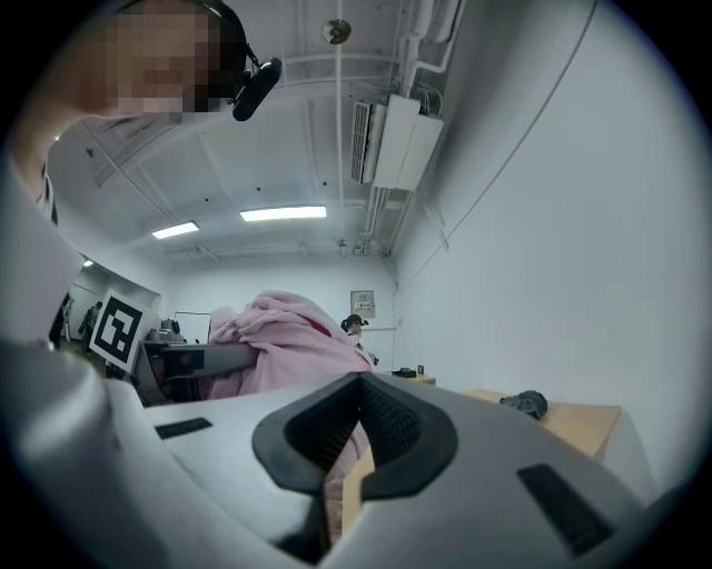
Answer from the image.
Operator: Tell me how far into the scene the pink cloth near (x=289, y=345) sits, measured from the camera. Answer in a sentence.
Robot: The pink cloth near (x=289, y=345) has a depth from the camera of 0.16m.
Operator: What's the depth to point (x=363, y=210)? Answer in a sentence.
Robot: The z-distance from the camera to point (x=363, y=210) is 2.79m.
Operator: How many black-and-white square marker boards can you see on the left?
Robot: There is one black-and-white marker board.
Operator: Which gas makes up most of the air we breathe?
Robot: Nitrogen
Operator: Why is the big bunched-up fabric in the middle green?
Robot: It's actually pink, not green.
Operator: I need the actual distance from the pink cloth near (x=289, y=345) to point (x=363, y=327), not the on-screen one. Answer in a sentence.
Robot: The vector from the pink cloth near (x=289, y=345) to point (x=363, y=327) has a length of 3.11m.
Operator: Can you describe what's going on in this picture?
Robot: A gripper with dark, textured fingertips points into a white-walled room with ceiling lights and exposed pipes. A large pink cloth is bunched up ahead of it, and a wooden surface with a dark crumpled item is off to the right. Someone wearing a dark headset leans in at the upper left, and another person is visible in the background.
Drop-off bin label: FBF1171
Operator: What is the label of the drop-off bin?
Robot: FBF1171
